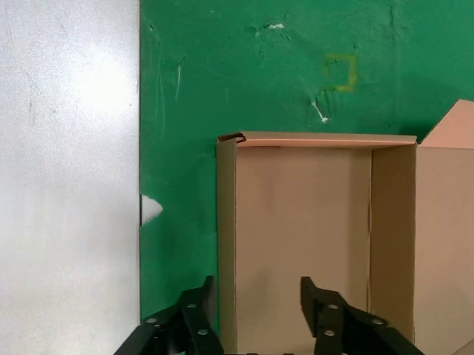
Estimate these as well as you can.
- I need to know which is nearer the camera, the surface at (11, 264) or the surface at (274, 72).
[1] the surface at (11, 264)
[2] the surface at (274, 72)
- [1]
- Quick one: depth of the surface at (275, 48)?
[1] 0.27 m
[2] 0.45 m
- [1]
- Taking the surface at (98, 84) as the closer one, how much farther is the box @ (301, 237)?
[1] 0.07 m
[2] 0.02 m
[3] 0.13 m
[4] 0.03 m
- [1]
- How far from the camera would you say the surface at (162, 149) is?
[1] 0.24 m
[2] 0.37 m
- [1]
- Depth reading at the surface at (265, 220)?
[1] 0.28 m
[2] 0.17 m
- [1]
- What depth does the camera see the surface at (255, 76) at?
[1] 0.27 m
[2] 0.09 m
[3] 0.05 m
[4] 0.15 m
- [1]
